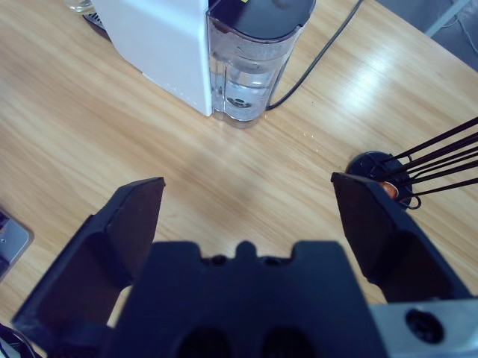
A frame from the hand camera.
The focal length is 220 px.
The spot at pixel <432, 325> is 10.8 inches above the work surface.
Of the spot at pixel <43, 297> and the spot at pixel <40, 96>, the spot at pixel <43, 297> is higher.
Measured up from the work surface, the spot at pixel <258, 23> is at 6.6 inches.
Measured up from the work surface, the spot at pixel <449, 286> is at 10.5 inches.
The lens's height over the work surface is 12.6 inches.
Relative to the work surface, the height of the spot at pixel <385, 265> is 9.6 inches.
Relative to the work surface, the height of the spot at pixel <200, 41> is 5.5 inches.
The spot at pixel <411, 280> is 9.9 inches above the work surface.
